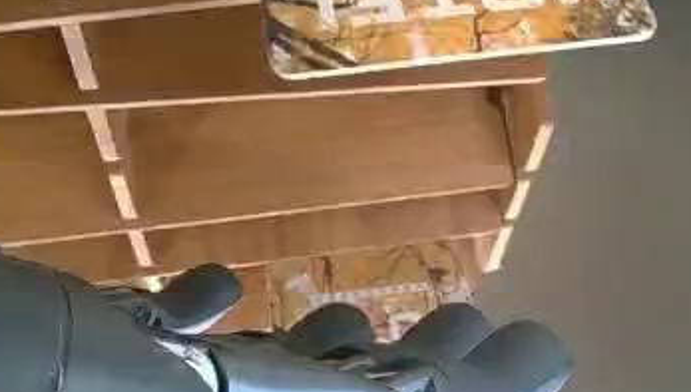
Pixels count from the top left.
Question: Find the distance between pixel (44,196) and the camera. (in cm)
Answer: approx. 21.1 centimetres

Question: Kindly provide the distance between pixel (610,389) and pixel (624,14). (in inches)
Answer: approx. 8.7 inches

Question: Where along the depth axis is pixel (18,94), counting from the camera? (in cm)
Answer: approx. 16.6 centimetres

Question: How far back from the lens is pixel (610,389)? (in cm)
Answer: approx. 31.0 centimetres

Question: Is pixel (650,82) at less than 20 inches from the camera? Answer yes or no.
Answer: yes

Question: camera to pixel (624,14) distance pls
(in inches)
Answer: approx. 4.6 inches

